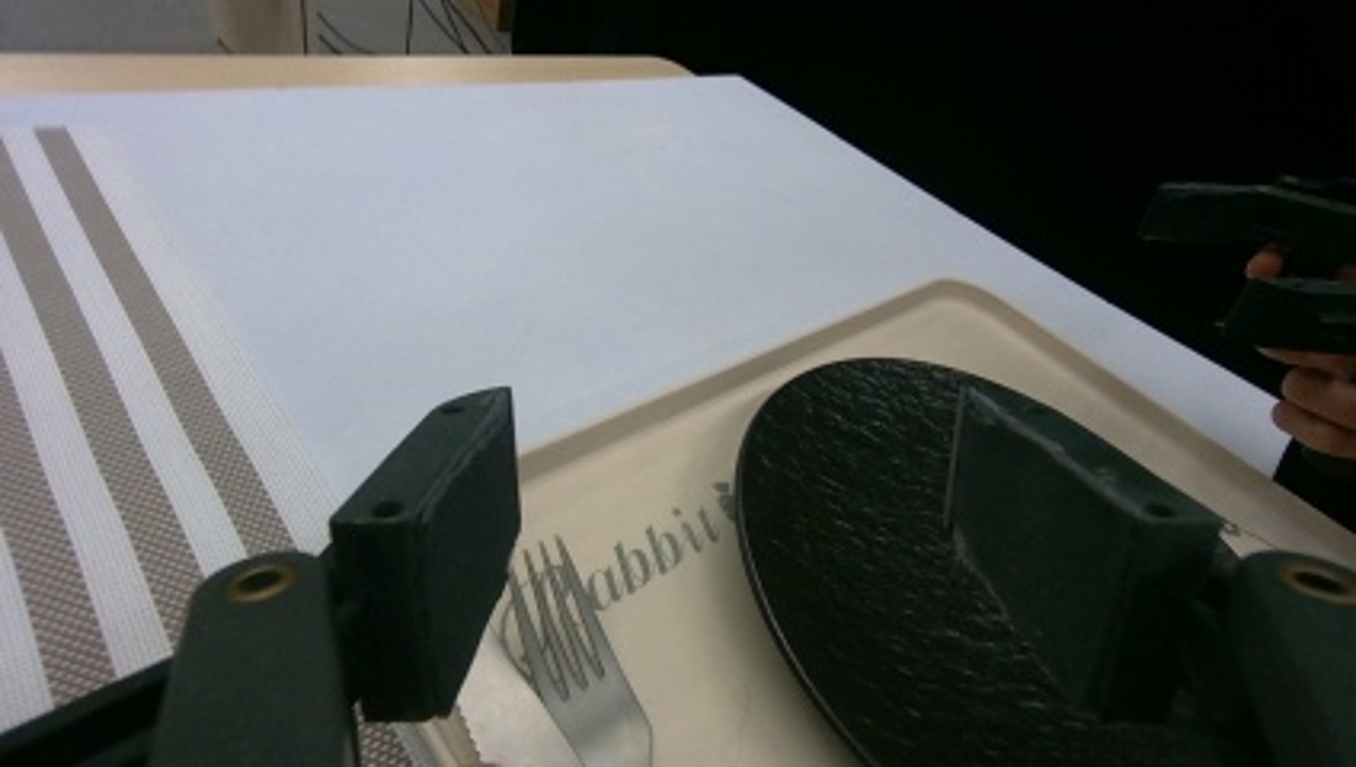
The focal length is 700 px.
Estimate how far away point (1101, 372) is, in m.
0.383
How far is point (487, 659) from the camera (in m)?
0.187
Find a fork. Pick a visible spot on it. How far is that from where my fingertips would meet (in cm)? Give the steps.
Where the fingertips would meet: pixel (737, 430), depth ≈ 11.4 cm
Fork: pixel (580, 682), depth ≈ 19.0 cm
Forward = object depth - fingertip depth = 19.0 - 11.4 = 7.6 cm
Right of the fingertips ≈ -3.6 cm
Down from the fingertips ≈ 7.5 cm
Total distance = √(forward² + right² + down²) = √(7.6² + (-3.6)² + 7.5²) = 11.3 cm
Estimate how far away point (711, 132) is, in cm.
53.0
